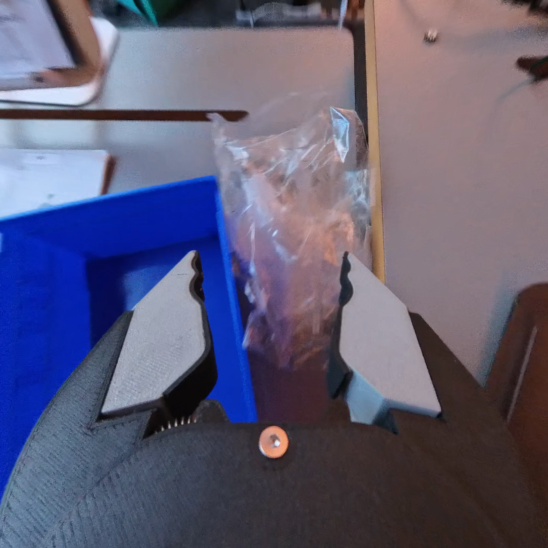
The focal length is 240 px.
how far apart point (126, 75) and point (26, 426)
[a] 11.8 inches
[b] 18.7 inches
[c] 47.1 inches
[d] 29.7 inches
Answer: b
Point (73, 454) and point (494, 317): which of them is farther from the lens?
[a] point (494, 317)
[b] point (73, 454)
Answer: a
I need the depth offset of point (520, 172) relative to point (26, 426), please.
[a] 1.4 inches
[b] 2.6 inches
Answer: a
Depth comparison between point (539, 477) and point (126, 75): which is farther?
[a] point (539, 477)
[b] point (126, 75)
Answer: b
